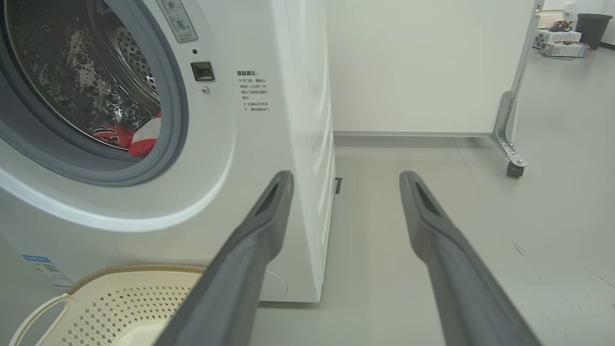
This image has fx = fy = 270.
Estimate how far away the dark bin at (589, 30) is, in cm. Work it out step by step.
True size ≈ 26.9 cm
Opposite edges: (575, 28), (603, 33)
Apparent size = √((603 − 575)² + (33 − 28)²) = 28 px
Depth = focal length × true size / apparent size = 270 × 26.9 / 28 = 259.4 cm
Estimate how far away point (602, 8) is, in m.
2.713
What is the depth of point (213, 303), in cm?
6.0
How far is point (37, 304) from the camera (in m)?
0.559
